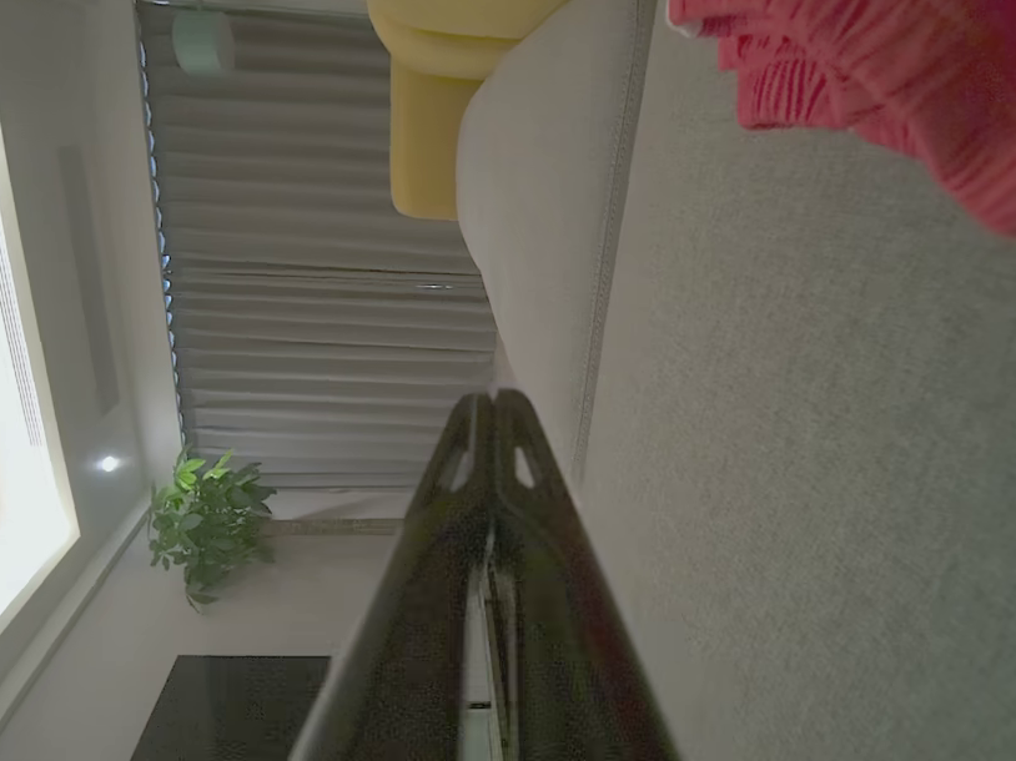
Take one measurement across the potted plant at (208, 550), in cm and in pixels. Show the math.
Actual size ≈ 77.7 cm
Edge pixels: (206, 604), (214, 461)
Apparent size = √((214 - 206)² + (604 - 461)²) = 143 px
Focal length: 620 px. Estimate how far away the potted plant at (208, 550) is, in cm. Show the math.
Depth = focal length · actual size / apparent size = 620 · 77.7 / 143 = 336.9 cm
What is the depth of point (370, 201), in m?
3.583
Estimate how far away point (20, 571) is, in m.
2.785
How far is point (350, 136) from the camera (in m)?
3.451
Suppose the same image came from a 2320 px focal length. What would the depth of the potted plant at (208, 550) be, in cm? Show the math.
Depth = focal length · actual size / apparent size = 2320 · 77.7 / 143 = 1260.6 cm
